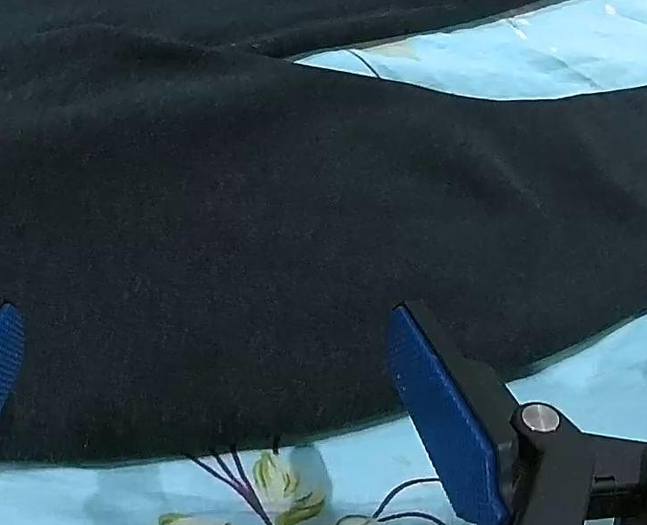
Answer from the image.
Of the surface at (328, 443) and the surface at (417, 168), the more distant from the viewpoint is the surface at (417, 168).
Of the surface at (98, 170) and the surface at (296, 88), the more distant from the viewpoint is the surface at (296, 88).
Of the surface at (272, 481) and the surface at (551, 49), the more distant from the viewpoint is the surface at (551, 49).
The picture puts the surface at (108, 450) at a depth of 13.4 centimeters.
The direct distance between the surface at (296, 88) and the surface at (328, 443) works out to 13.7 centimeters.
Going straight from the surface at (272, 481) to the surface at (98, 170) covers 11.1 centimeters.
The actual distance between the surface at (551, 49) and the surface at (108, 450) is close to 30.9 centimeters.
